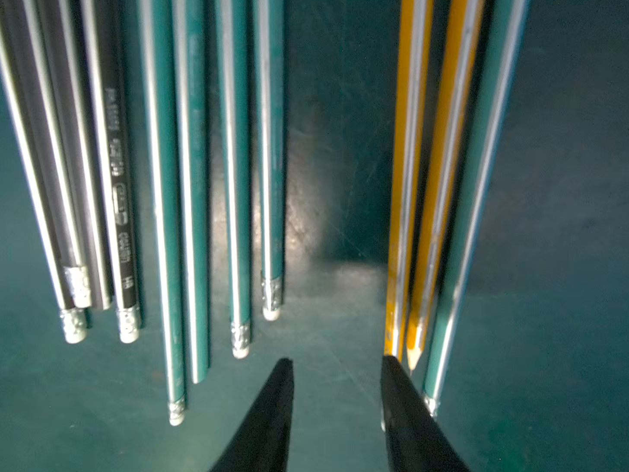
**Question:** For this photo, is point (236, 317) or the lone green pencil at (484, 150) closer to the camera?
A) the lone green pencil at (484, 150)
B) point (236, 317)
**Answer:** A

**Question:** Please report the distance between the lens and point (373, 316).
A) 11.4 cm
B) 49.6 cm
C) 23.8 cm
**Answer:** A

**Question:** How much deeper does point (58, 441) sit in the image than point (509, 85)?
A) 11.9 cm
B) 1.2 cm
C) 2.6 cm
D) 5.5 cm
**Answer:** A

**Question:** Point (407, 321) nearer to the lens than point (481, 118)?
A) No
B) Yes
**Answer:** A

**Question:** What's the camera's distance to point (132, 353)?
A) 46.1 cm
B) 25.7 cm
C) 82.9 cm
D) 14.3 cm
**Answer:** D

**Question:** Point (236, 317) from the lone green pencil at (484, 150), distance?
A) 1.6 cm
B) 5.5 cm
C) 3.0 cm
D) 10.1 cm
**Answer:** D

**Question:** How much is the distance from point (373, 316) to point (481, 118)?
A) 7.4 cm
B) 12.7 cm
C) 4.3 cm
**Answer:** A

